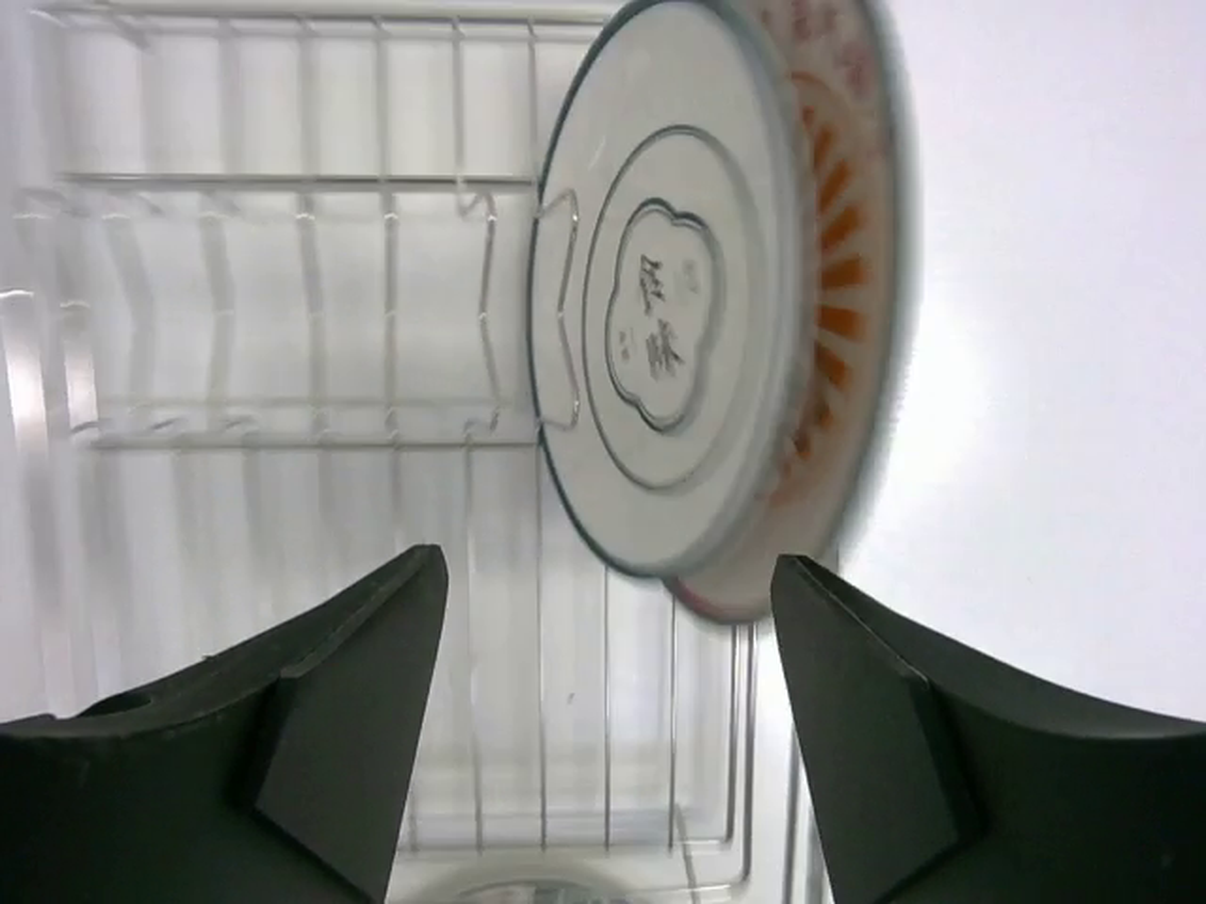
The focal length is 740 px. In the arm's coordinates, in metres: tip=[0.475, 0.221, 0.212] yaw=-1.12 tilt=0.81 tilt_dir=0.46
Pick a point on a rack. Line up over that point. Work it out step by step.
Rack: at (277, 272)
Spot straight below the gripper: (610, 484)
Offset right in the image ≈ -0.152 m
Offset up in the image ≈ 0.100 m
Image right, in the arm's axes = (cos(yaw), sin(yaw)) = (cos(-1.12), sin(-1.12)) = (0.436, -0.900)
Image up, in the arm's axes = (-sin(yaw), cos(yaw)) = (0.900, 0.436)
Move = offset right × image right + offset up × image up = -0.152 × (0.436, -0.900) + 0.100 × (0.900, 0.436) = (0.024, 0.180) m
Goal = tip + move = (0.475, 0.221) + (0.024, 0.180) = (0.499, 0.401) m
Distance to move = √(0.024² + 0.180²) = 0.182 m
Lined up to begin with (within 0.02 m)? 0.182 ≥ 0.02, so no
